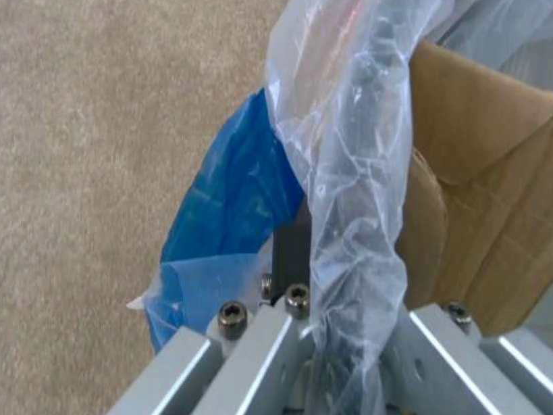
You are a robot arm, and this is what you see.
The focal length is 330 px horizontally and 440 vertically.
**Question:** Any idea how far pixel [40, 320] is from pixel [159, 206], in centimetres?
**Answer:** 15.6 centimetres.

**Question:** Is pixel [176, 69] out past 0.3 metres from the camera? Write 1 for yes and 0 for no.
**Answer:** 1

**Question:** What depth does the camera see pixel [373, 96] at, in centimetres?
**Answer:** 9.9 centimetres.

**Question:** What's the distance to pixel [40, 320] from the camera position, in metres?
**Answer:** 0.364 metres.

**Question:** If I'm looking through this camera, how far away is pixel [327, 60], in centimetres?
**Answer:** 12.1 centimetres.

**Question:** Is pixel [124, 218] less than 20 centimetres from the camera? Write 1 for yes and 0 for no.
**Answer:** 0

